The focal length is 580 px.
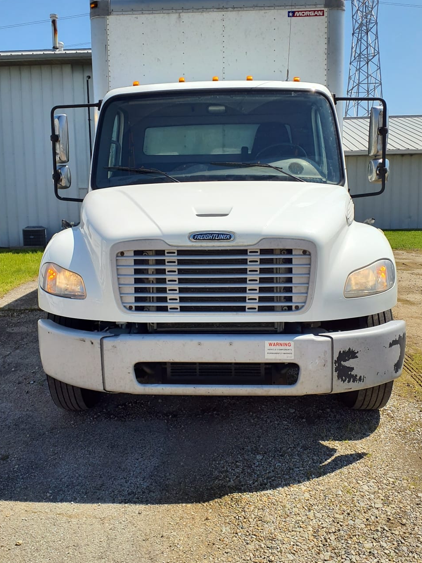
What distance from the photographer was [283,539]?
2.81 meters

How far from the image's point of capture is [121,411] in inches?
172

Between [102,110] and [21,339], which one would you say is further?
[21,339]

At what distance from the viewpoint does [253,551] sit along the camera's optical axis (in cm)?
272

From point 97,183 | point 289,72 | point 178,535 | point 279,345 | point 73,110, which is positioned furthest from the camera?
point 73,110

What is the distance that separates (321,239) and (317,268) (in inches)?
6.9

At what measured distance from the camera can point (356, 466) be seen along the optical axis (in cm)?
352

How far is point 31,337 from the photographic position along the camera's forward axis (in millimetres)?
6391

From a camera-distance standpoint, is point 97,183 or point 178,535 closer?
point 178,535

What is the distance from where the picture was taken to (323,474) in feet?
11.2

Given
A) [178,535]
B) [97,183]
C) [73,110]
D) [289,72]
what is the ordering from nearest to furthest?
1. [178,535]
2. [97,183]
3. [289,72]
4. [73,110]

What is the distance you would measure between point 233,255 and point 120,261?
688 millimetres

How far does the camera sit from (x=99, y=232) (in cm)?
365

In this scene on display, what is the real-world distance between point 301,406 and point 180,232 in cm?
179

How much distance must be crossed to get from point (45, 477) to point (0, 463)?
365 mm

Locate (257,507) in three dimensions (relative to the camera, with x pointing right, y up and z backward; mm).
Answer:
(244, -1179, -3087)

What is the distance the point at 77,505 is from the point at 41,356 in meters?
1.06

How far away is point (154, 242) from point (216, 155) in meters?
1.36

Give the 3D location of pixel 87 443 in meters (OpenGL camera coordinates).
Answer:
(-0.82, -1.07, -3.87)

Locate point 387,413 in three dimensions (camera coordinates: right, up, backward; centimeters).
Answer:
(129, -96, -433)

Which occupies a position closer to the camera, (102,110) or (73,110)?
(102,110)

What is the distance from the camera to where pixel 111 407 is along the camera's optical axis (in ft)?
14.6

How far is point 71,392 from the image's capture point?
4.03 m
